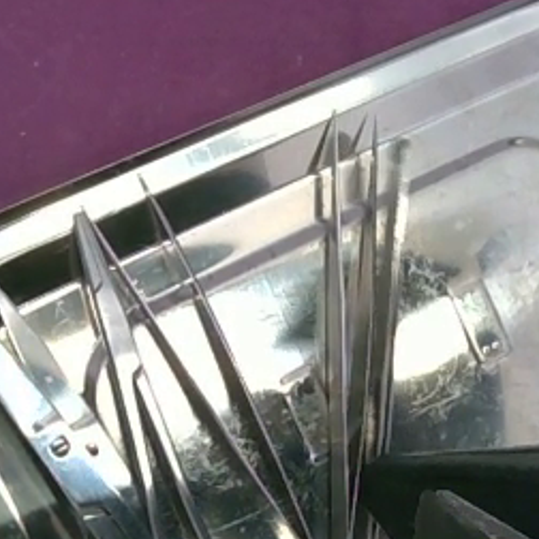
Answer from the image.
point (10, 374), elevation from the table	0 millimetres
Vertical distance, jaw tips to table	73 millimetres
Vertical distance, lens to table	219 millimetres
